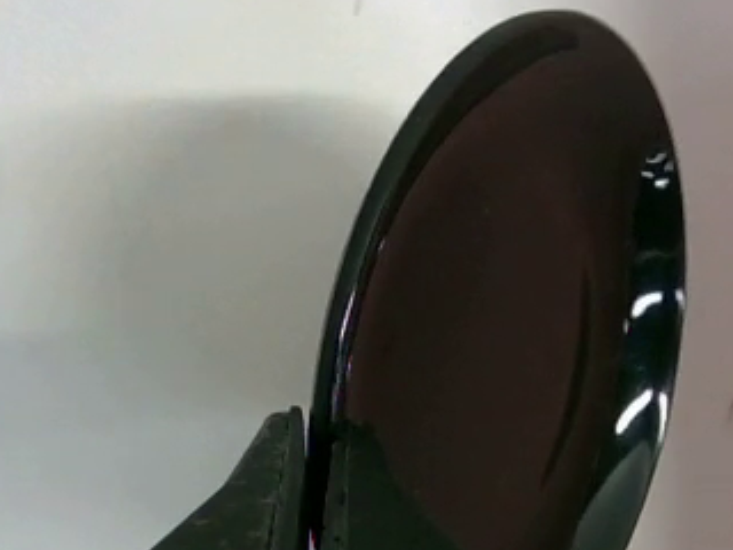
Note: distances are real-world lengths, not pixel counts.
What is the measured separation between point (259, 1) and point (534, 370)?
172 mm

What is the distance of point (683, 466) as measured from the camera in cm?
32.4

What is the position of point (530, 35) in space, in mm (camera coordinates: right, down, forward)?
(34, -49, 186)

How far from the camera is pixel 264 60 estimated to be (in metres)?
0.302

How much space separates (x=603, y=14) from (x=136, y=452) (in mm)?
222

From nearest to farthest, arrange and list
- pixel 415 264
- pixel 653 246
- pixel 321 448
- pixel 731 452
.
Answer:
pixel 321 448 < pixel 415 264 < pixel 653 246 < pixel 731 452

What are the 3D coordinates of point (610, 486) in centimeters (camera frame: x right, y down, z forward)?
(5.9, 5.2, 21.5)

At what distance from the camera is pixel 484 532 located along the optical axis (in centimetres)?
18.0

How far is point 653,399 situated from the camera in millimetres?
225

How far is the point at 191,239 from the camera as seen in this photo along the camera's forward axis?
29.5 centimetres

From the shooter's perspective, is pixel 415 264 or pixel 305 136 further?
pixel 305 136

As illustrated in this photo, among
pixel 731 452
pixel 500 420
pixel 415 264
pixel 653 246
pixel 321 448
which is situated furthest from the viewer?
pixel 731 452

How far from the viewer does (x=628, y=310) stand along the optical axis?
221mm

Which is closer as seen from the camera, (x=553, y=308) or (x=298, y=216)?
(x=553, y=308)

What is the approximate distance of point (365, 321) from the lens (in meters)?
0.147

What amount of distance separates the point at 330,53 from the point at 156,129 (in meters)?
0.063

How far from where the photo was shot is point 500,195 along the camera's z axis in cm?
18.0

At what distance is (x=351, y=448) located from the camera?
0.410 ft

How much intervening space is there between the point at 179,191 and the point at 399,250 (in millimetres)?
156

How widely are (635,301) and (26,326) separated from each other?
7.31 inches

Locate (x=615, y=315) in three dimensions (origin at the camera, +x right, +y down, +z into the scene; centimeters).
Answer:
(6.1, 1.0, 21.8)

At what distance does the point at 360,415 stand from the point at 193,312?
0.526ft

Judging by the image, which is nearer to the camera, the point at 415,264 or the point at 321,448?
the point at 321,448
